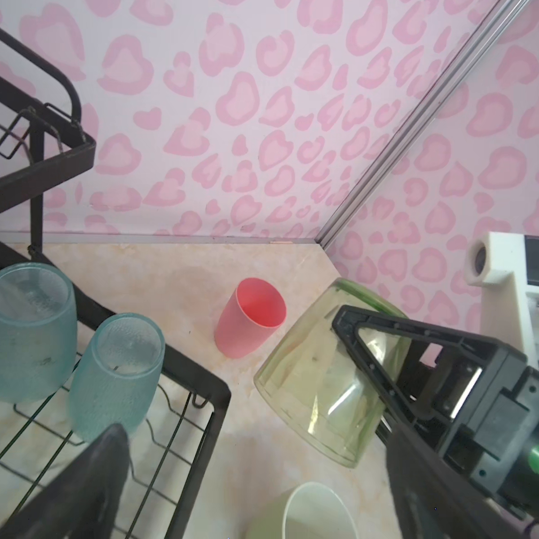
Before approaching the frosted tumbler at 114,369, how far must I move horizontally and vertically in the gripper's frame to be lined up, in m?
0.107 m left; 0.083 m down
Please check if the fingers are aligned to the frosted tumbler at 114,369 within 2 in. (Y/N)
N
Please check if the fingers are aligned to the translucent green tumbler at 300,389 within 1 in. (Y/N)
N
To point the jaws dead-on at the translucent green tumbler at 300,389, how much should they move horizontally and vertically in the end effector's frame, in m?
0.030 m right; 0.055 m down
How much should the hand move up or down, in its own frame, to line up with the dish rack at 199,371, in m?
0.169 m down
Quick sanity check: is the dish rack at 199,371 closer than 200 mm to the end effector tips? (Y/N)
N
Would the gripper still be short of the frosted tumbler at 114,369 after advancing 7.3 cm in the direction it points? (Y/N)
Y
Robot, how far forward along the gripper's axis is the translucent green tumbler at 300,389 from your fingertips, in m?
approximately 0.071 m
